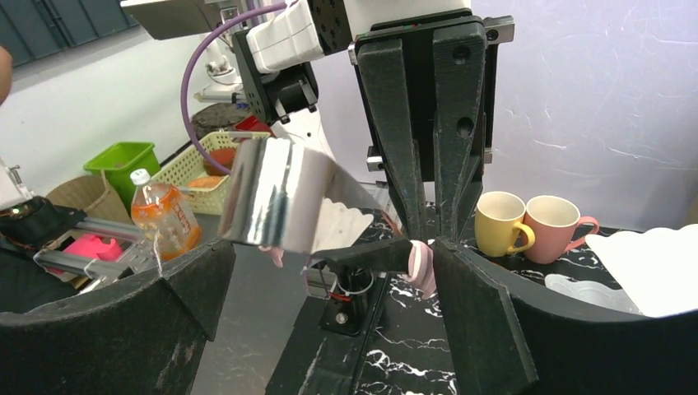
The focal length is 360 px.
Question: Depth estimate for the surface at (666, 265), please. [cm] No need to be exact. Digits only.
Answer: 31

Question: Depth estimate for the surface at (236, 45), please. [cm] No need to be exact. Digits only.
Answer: 45

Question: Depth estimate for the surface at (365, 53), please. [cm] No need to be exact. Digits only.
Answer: 16

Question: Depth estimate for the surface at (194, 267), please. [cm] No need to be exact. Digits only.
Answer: 11

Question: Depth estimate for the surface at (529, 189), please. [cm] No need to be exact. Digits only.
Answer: 75

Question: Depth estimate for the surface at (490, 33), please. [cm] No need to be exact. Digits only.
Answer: 17

